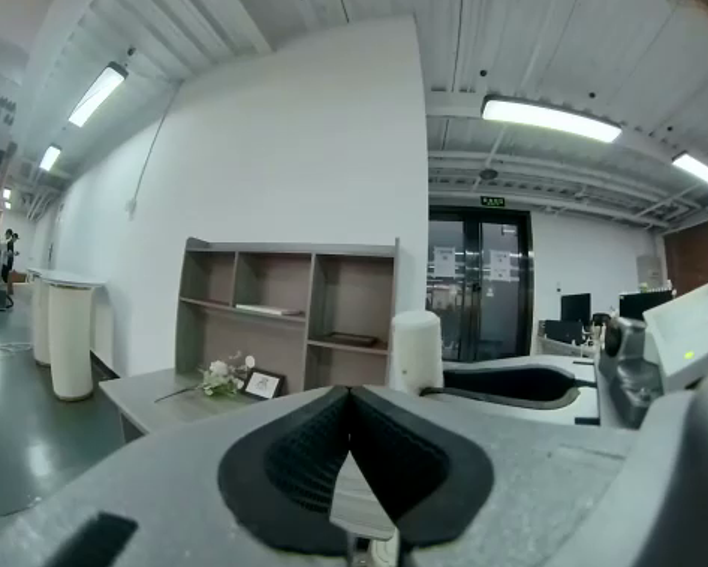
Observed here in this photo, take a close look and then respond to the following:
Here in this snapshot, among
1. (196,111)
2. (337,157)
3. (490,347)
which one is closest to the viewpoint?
(337,157)

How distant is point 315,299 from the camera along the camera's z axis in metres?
0.711

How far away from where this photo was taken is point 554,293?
2.949m

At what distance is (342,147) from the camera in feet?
2.801

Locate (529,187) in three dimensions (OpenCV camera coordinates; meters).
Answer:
(2.780, -1.494, 2.900)

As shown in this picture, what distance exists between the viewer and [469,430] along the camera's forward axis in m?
0.064

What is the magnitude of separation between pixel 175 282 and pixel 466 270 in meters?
3.628

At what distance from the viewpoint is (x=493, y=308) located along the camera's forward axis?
3.253 meters

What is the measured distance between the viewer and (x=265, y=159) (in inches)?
36.76

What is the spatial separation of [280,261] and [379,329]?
0.460 m

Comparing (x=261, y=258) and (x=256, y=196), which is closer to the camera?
(x=261, y=258)

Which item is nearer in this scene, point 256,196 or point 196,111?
point 256,196

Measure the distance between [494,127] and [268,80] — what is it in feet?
7.278

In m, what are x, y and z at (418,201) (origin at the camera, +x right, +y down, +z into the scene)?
(0.234, -0.297, 0.772)

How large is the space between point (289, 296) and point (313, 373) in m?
0.296

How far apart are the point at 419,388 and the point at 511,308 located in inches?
154.75

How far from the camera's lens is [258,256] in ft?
2.723

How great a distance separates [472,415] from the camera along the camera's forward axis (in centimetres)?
7.3

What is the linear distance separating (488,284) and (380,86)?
3307 millimetres

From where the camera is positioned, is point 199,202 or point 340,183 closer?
point 340,183

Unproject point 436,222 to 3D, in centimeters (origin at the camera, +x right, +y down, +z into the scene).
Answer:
(136.7, -101.2, 355.3)

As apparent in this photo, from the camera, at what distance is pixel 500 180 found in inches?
113.51

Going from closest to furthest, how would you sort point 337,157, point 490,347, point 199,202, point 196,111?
point 337,157, point 199,202, point 196,111, point 490,347
